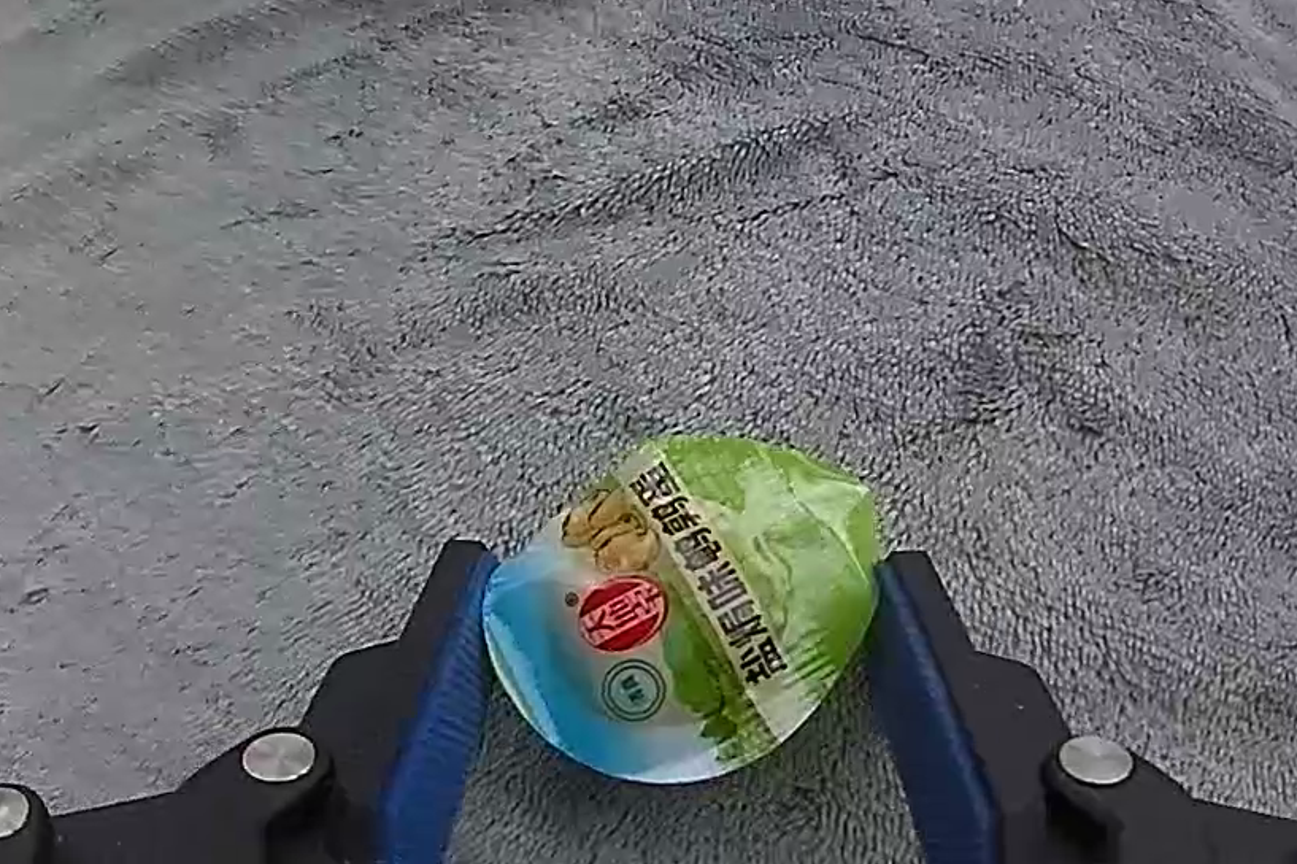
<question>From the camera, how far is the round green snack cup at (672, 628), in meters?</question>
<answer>The camera is 0.107 m from the round green snack cup at (672, 628).</answer>
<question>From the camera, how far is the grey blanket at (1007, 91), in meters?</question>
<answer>The camera is 0.169 m from the grey blanket at (1007, 91).</answer>
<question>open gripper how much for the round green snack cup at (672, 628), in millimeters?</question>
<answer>Close to 48 mm.</answer>
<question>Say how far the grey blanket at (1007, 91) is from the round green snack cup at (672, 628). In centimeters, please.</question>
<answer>Roughly 11.7 cm.</answer>
